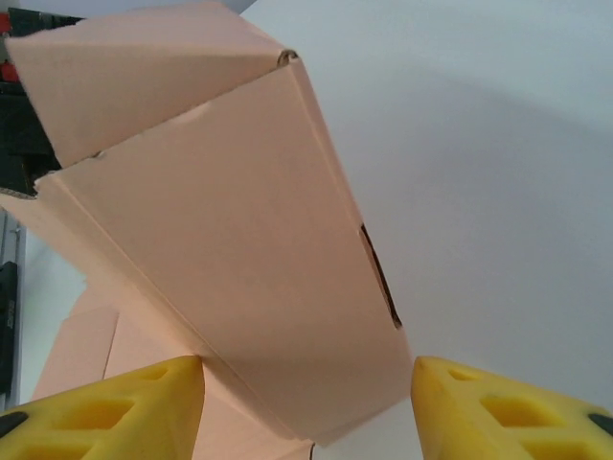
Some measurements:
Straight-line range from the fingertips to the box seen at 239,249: 3.8 centimeters.
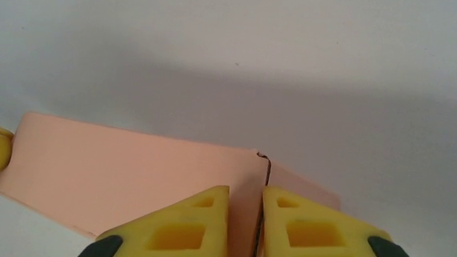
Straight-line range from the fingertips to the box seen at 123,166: 5.9 centimeters.
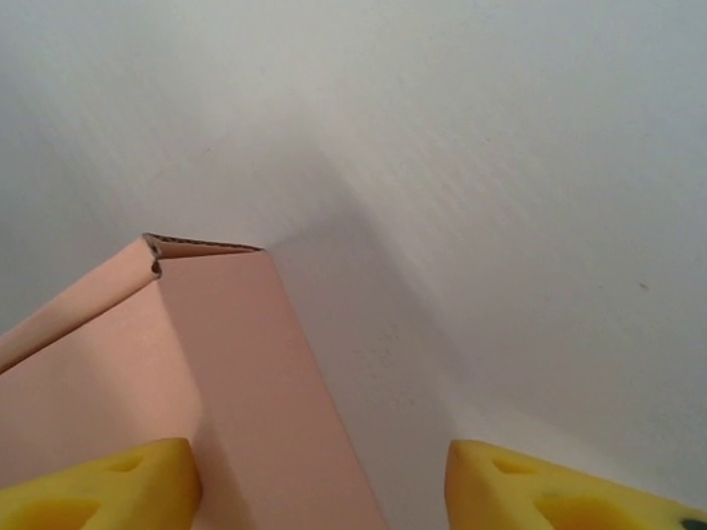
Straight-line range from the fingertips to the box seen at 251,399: 1.7 centimeters.
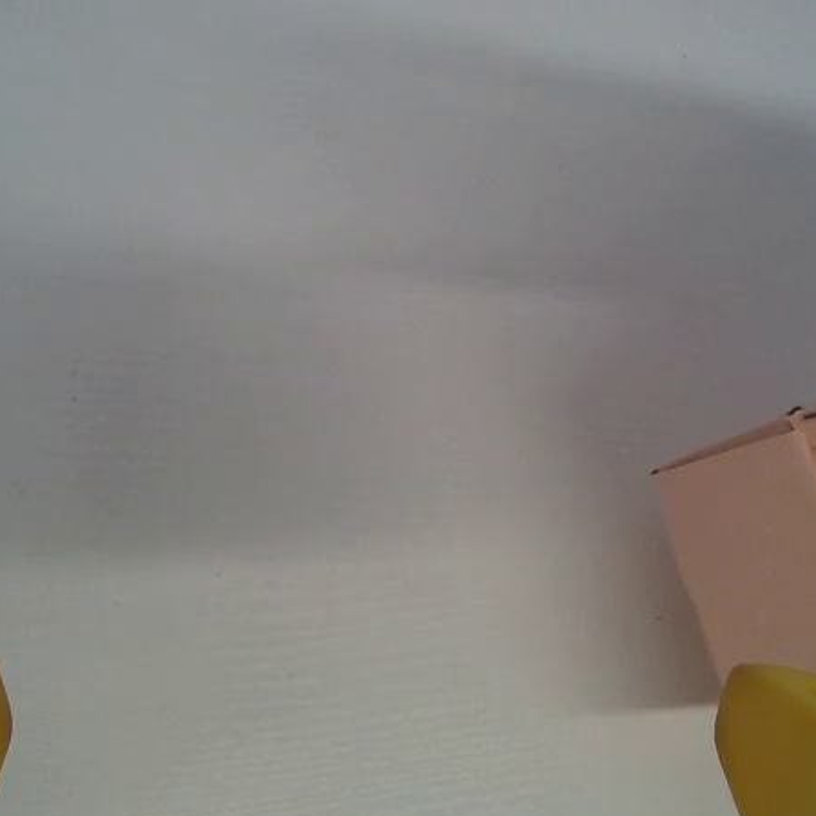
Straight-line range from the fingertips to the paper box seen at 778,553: 12.3 centimeters.
